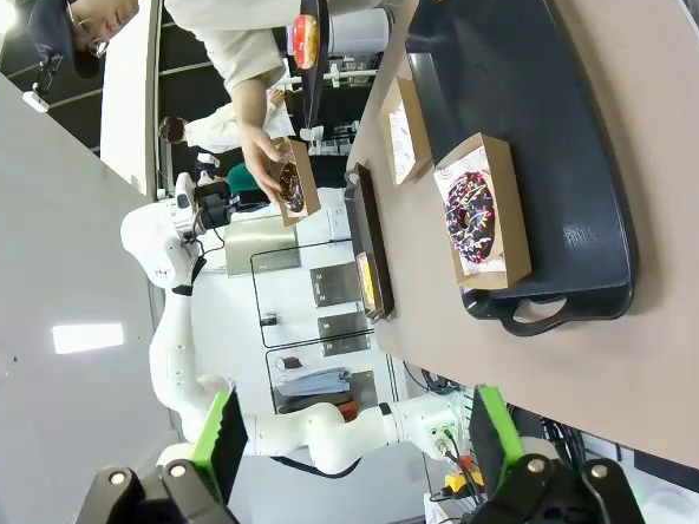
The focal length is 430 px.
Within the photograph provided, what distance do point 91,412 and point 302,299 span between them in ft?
8.242

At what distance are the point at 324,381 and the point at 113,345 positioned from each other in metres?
2.093

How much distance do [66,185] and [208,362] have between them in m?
2.439

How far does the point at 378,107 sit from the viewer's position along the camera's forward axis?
829mm

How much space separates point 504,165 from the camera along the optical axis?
371 mm

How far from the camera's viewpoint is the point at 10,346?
1706 mm

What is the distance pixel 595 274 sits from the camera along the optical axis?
0.941 ft

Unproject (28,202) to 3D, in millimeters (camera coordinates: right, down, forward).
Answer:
(-1917, -377, 2049)

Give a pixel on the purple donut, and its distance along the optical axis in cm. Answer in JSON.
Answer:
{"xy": [470, 216], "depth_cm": 40.4}

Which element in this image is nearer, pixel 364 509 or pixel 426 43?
pixel 426 43

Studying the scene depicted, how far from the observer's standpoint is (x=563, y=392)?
13.75 inches

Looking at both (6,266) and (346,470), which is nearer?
(346,470)

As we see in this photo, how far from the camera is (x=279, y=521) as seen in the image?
4.013m

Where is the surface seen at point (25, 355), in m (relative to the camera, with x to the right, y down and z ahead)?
(-1.767, 0.491, 1.823)

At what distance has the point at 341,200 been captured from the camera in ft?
15.371

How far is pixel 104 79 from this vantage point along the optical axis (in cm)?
401.2

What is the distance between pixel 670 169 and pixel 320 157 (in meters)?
3.003

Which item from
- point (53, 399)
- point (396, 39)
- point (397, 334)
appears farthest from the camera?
point (53, 399)
